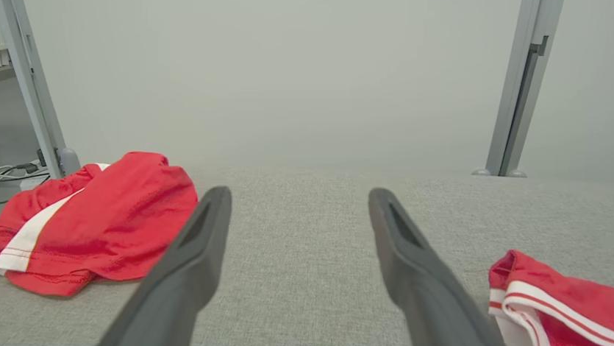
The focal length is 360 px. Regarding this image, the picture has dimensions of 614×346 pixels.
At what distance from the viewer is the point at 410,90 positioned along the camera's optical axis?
68.1 centimetres

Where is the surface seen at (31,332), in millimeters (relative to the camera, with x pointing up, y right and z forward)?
(-111, -193, 245)

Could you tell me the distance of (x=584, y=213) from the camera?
1.149ft

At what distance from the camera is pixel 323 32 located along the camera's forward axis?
0.660 metres

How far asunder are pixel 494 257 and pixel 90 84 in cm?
84.3

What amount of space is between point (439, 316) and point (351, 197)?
326 millimetres

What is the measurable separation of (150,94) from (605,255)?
0.794 meters

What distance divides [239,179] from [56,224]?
195mm

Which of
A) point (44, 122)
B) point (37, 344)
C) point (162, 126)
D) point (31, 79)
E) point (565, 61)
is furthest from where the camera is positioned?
point (44, 122)

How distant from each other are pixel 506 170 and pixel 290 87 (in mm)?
472

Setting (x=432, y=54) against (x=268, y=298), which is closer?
(x=268, y=298)

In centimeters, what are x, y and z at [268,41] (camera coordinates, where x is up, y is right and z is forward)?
(24.8, -7.2, 68.2)

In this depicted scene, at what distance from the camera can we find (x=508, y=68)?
63.9 centimetres

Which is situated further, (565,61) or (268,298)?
(565,61)

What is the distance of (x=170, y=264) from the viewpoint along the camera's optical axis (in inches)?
3.00

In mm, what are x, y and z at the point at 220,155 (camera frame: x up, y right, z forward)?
(38, -194, 808)

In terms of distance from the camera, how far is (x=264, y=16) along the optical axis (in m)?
0.664

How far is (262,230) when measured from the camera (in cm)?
33.9

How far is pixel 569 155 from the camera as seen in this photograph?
2.276 feet

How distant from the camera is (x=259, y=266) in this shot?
0.956 ft

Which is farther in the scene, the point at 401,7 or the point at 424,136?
the point at 424,136

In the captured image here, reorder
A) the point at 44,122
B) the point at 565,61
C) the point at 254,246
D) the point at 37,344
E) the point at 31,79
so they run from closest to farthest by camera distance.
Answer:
1. the point at 37,344
2. the point at 254,246
3. the point at 565,61
4. the point at 31,79
5. the point at 44,122

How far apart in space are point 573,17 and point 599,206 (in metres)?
0.403
